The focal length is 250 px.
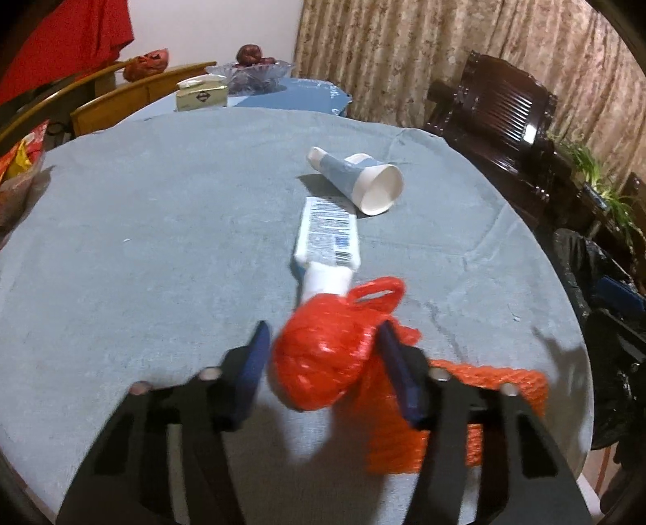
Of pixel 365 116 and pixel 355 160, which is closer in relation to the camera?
pixel 355 160

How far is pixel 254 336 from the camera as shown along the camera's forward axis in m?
0.100

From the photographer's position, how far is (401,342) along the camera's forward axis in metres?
0.094

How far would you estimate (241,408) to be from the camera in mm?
66

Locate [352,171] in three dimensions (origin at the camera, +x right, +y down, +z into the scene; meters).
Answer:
(0.025, -0.077, 0.203)

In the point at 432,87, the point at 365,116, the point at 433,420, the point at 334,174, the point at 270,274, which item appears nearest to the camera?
the point at 433,420

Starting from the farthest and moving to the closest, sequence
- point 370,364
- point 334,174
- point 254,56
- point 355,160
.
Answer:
1. point 254,56
2. point 355,160
3. point 334,174
4. point 370,364

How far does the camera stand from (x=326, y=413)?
0.383ft

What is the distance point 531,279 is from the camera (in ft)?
0.630

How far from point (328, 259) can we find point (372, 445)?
12.1cm

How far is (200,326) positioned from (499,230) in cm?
31.2

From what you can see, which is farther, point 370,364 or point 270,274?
point 270,274

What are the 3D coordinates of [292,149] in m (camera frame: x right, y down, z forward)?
(-0.041, -0.149, 0.308)

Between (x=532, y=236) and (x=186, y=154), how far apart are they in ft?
1.512

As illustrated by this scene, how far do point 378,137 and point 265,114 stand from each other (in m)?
0.210

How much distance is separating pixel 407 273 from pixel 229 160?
0.788 feet

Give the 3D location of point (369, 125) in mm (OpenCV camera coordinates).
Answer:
(87, -256, 413)

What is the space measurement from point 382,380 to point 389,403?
13mm

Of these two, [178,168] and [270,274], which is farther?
[178,168]

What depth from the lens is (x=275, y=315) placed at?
0.505 feet

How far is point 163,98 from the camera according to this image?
0.565 metres

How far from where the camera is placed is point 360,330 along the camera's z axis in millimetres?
107

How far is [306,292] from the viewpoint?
14.6 cm
